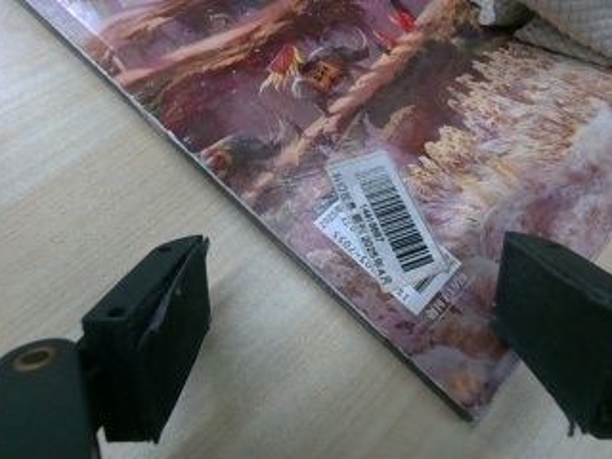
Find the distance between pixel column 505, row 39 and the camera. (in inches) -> ~5.7 in
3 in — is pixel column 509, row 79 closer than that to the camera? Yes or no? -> no
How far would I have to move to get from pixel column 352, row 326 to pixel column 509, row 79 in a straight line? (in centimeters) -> ~9.8 cm
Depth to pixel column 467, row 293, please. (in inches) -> ~4.0 in
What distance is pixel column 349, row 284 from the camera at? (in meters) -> ~0.104 m
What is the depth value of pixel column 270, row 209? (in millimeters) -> ~112 mm
